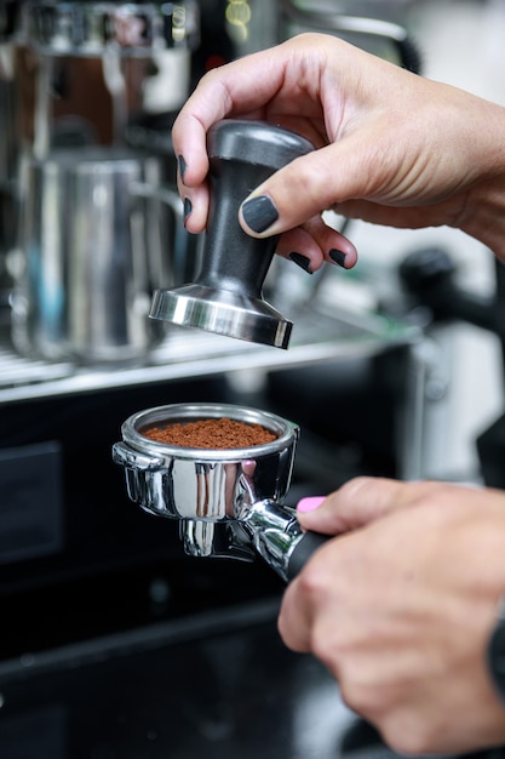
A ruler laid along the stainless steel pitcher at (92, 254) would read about 12.1 cm.
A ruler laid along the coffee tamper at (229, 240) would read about 8.4 cm.
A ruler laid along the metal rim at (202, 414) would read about 7.1 cm.
